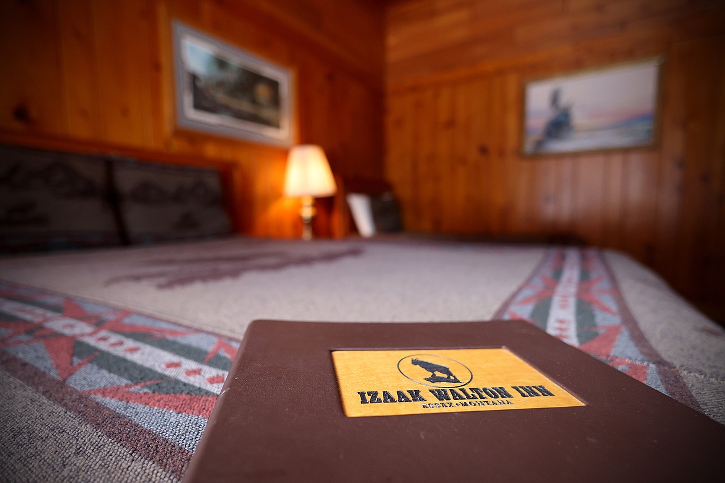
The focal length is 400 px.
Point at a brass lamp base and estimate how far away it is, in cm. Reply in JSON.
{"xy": [307, 217], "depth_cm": 215.2}
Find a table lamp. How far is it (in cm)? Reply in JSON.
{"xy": [308, 181], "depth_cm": 202.1}
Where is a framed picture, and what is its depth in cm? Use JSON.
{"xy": [593, 109], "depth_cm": 222.9}
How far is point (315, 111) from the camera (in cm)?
235.4
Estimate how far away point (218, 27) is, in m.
1.802
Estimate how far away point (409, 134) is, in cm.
289.7
